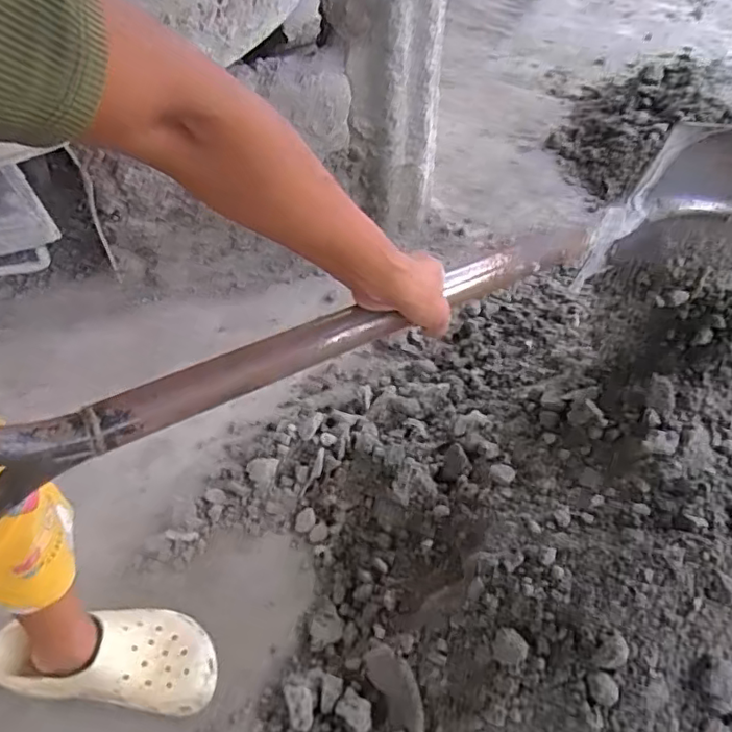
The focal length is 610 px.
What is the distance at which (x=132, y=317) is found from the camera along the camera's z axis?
117.1 cm

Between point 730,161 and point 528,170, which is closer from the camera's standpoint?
point 730,161

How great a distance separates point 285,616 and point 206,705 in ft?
0.452

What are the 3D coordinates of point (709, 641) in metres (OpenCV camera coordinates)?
(0.328, 0.261, 0.640)

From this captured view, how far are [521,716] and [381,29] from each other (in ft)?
3.103

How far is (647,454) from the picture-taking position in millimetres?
747

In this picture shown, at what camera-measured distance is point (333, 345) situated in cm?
47.7

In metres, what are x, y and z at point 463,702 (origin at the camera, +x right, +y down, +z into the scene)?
(0.099, 0.350, 0.687)

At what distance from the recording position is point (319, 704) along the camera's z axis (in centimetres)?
75.9

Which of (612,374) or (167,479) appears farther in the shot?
(167,479)

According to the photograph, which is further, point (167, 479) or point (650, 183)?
point (167, 479)

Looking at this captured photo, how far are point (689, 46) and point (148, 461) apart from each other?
2138 millimetres

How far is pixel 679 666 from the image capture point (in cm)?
63.5

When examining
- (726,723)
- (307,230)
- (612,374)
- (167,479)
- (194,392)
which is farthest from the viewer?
(167,479)

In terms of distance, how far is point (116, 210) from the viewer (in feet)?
3.445

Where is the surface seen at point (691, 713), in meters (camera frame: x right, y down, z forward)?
(0.303, 0.323, 0.630)

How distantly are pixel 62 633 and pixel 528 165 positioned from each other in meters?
1.413

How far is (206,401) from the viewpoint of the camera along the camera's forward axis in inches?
17.08

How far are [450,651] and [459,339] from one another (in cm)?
59.4

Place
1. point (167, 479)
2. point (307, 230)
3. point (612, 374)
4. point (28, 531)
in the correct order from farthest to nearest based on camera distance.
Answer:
point (167, 479) > point (612, 374) > point (28, 531) > point (307, 230)

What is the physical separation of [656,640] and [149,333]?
935mm

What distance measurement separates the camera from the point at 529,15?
220.9cm

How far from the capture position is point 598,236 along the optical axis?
63.8 centimetres
